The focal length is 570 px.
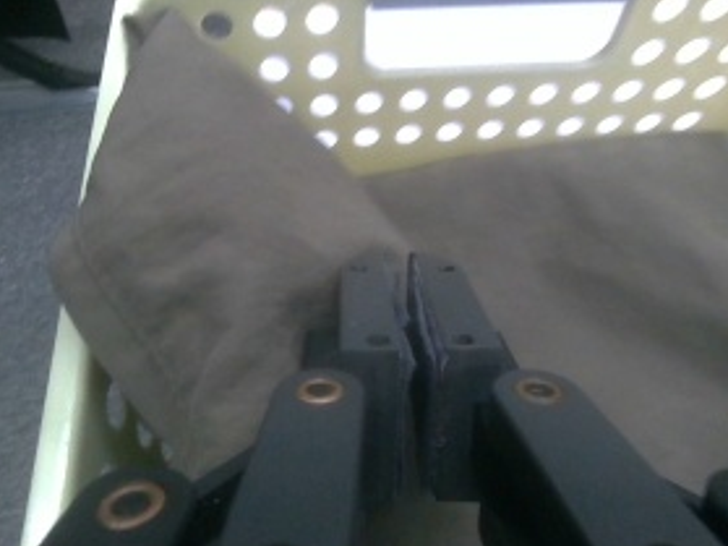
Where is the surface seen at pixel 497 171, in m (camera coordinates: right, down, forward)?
(0.045, -0.035, 0.196)

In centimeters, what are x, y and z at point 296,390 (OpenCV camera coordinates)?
(-0.9, 1.5, 7.2)

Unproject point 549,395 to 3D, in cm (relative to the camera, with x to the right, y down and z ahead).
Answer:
(2.3, 1.5, 7.2)

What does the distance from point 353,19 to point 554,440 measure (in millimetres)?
137

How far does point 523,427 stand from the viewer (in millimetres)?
66

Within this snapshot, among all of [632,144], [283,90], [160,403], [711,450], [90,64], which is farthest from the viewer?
[90,64]

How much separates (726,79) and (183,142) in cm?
18.4

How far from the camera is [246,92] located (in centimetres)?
12.9

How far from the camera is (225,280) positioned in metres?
0.099

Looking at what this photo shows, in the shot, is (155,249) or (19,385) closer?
(155,249)

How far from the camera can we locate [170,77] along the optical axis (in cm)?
12.0

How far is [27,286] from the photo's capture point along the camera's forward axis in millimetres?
901

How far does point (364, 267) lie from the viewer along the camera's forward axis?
10.7 cm

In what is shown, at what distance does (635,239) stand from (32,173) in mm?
1082

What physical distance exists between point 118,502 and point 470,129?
0.174 meters

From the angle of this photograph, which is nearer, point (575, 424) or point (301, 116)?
point (575, 424)

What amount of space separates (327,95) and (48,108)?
110.0cm

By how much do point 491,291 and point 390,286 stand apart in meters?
0.086

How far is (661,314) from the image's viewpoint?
166mm

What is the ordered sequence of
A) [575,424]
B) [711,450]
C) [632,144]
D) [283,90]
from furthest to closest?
[632,144] → [283,90] → [711,450] → [575,424]

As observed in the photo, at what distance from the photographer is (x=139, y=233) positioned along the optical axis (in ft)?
0.327

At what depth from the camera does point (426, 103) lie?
0.624 ft

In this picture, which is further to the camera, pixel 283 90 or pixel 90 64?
pixel 90 64
